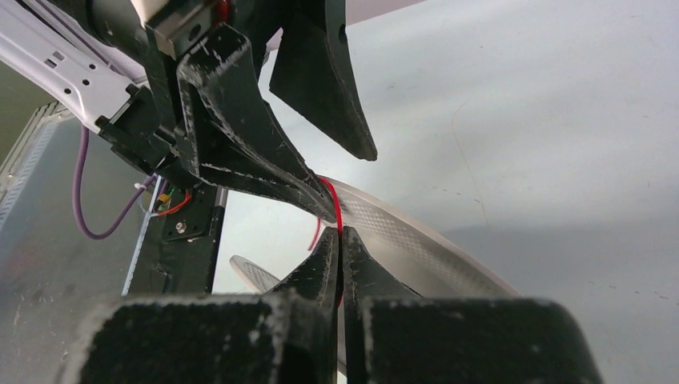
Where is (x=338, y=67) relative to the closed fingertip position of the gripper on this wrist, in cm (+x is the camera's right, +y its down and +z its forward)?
(-0.1, -7.8, 1.8)

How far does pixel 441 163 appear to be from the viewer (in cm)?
38.6

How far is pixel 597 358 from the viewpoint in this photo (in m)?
0.258

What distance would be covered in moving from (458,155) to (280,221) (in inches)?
8.66

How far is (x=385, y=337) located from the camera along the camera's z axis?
3.3 centimetres

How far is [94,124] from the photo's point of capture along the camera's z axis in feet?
1.169

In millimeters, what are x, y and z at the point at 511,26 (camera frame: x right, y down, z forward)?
(227, -224, 458)

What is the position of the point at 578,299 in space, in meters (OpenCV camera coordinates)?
(0.194, 0.087, 0.281)

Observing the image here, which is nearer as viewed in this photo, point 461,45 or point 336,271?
point 336,271

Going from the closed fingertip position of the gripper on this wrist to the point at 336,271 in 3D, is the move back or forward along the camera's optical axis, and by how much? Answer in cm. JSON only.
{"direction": "back", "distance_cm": 5.0}

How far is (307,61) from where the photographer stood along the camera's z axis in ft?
0.563

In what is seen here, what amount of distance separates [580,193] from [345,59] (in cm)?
27.8

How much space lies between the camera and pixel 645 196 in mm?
303

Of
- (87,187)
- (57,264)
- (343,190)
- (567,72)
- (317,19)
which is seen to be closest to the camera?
(317,19)

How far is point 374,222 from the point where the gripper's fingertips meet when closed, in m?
0.031

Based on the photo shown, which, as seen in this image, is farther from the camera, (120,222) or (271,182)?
(120,222)

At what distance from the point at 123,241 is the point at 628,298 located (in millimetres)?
580

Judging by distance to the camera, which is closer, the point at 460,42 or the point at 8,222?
the point at 460,42

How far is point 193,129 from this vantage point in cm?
13.9

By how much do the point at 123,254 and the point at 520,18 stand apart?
632 mm

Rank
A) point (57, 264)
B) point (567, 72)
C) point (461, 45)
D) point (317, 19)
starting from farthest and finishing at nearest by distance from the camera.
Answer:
point (57, 264)
point (461, 45)
point (567, 72)
point (317, 19)

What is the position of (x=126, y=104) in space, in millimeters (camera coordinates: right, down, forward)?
(-234, -97, 369)

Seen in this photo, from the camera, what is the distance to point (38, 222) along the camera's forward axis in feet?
1.899

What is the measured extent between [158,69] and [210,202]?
0.361 meters

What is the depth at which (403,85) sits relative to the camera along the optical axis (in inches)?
18.36

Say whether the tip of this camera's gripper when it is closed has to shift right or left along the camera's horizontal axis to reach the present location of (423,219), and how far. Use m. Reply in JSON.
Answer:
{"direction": "right", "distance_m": 0.085}

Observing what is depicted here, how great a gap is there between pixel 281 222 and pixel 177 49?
1.063 ft
